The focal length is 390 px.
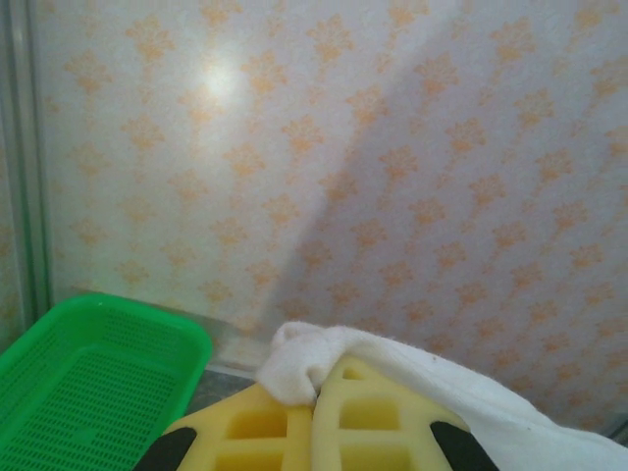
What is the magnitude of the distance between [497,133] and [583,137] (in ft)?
0.39

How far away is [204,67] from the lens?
0.49 metres

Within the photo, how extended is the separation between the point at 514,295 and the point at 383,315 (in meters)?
0.23

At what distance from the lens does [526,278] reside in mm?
652

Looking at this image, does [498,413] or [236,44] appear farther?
[236,44]

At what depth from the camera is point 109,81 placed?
0.50 m

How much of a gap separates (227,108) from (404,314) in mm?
456

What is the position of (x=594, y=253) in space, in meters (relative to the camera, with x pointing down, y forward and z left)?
(0.028, 0.626, -0.467)

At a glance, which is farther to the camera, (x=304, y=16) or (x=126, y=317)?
(x=126, y=317)

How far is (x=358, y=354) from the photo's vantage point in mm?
85

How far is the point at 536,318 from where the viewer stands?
2.285 ft

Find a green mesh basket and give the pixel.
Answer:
(93,368)

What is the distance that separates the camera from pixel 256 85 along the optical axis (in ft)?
1.64

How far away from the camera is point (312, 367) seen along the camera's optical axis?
2.97 inches

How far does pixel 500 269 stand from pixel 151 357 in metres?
0.63

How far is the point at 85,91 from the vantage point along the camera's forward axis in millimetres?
503

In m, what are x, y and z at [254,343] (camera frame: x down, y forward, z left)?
(0.204, 0.732, 0.104)

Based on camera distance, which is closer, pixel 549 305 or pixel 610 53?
pixel 610 53
